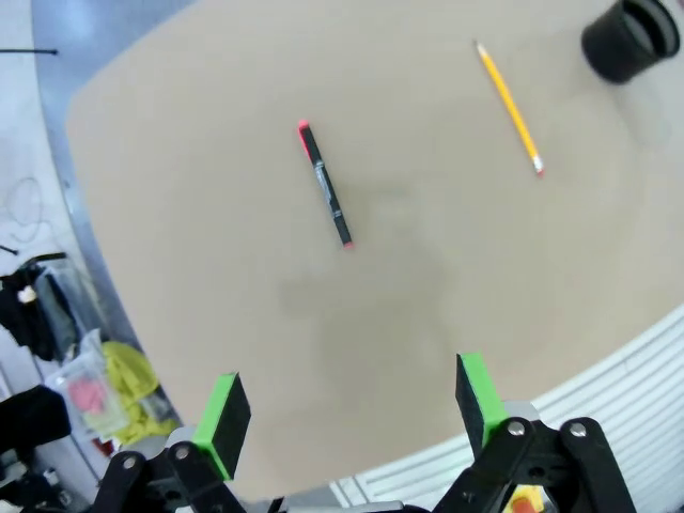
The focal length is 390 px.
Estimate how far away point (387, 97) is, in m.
0.375
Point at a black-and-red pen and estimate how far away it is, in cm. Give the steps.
Location: (323, 185)
Endpoints: (301, 122), (350, 246)
Apparent size = √((350 - 301)² + (246 - 122)²) = 133 px
Physical size ≈ 13.8 cm
Distance from the camera = focal length × physical size / apparent size = 390 × 13.8 / 133 = 40.5 cm
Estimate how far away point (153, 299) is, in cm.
42.7
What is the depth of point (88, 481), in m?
1.629
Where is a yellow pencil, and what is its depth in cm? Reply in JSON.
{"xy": [508, 97], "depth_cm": 35.7}
